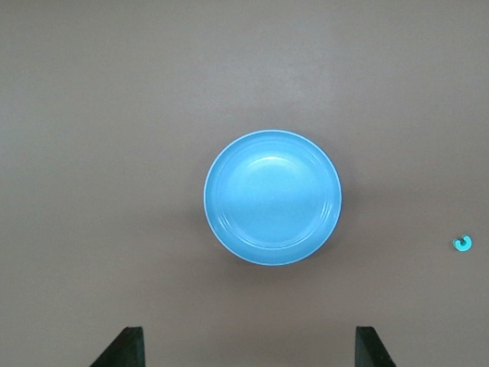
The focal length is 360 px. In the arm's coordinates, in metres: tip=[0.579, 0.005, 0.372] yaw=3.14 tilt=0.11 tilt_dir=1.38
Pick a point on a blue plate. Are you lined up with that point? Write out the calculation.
Blue plate: pixel (272, 197)
Going straight down, the gripper lands at: (271, 190)
Gap right in the image: about 0.001 m
Gap up in the image: about -0.011 m
Image right, in the arm's axes = (cos(yaw), sin(yaw)) = (cos(3.14), sin(3.14)) = (-1.000, 0.002)
Image up, in the arm's axes = (-sin(yaw), cos(yaw)) = (-0.002, -1.000)
Move = gap right * image right + gap up * image up = 0.001 * (-1.000, 0.002) + (-0.011) * (-0.002, -1.000) = (-0.001, 0.011) m
Goal = tip + move = (0.579, 0.005) + (-0.001, 0.011) = (0.578, 0.016) m
Length of the move = sqrt((-0.001)^2 + 0.011^2) = 0.011 m
Lined up (within 0.02 m)? 0.011 < 0.02, so yes
